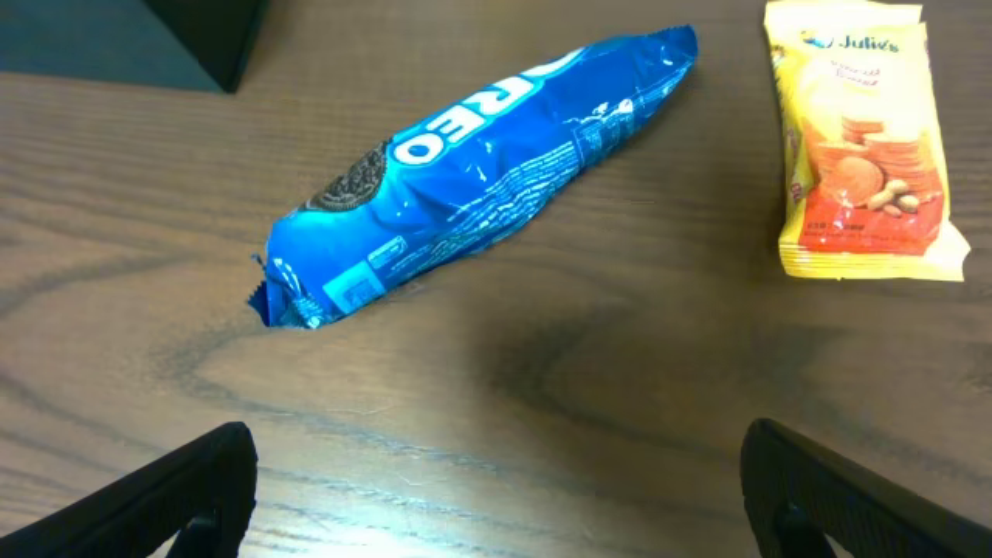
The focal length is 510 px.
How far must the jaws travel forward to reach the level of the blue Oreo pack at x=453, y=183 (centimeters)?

10.4 centimeters.

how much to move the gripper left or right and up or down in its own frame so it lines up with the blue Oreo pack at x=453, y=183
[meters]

Left 0.014 meters, then up 0.027 meters.

